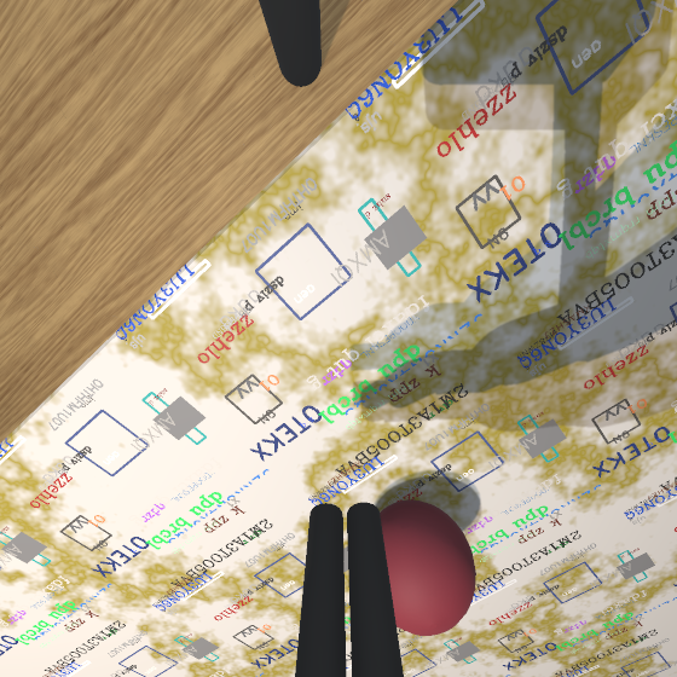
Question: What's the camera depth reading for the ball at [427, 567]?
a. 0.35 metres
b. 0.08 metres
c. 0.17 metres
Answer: c

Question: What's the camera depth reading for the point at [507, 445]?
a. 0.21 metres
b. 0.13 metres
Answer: a

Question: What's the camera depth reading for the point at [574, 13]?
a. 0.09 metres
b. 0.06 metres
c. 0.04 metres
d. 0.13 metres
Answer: d

